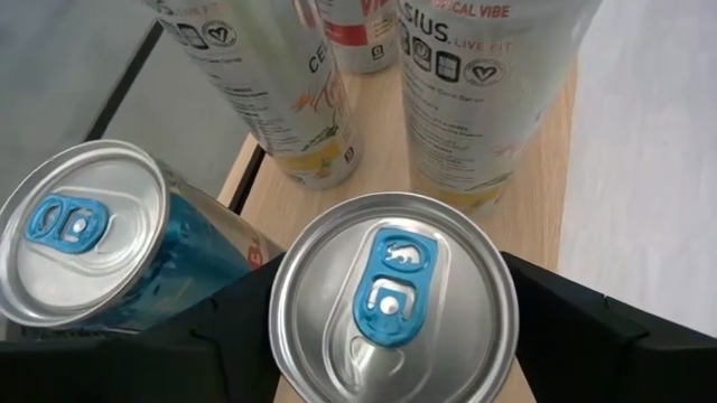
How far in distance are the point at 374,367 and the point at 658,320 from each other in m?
0.053

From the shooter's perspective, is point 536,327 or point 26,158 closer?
point 536,327

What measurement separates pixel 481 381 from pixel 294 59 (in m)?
0.123

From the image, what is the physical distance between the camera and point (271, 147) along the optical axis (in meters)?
0.188

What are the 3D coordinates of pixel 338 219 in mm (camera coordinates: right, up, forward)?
(-5, -3, 86)

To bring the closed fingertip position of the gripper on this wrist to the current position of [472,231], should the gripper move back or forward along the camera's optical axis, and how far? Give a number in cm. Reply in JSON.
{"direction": "back", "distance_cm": 2.7}

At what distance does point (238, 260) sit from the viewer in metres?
0.125

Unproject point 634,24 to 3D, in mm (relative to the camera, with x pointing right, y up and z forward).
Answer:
(233, 156, 306)

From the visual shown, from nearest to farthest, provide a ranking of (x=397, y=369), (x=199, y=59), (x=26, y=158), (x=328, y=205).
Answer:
(x=397, y=369), (x=199, y=59), (x=328, y=205), (x=26, y=158)

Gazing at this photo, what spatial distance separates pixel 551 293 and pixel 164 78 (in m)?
1.763

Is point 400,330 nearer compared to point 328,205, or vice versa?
point 400,330

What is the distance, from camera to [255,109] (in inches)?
6.10

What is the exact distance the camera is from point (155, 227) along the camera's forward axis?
88mm

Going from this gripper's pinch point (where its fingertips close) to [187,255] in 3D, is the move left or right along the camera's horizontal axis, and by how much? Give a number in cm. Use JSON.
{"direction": "left", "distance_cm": 5.8}

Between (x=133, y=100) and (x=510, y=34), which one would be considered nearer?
(x=510, y=34)

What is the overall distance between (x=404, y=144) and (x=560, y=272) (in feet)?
0.430

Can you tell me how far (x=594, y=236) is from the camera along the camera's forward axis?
0.241 m

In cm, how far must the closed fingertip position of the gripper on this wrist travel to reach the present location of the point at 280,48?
8.9

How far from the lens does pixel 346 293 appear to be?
78 mm

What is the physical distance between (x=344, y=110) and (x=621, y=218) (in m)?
0.201

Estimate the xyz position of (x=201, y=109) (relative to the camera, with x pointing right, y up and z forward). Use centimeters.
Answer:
(-62.8, 38.0, 140.8)

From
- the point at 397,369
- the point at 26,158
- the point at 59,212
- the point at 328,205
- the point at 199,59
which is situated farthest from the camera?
the point at 26,158

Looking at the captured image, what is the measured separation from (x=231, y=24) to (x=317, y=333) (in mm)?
98

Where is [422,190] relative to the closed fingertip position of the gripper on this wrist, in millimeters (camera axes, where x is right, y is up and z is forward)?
(23, 28, 88)

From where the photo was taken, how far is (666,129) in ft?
0.868

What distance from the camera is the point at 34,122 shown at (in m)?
1.538

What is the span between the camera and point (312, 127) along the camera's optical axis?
17.5 cm
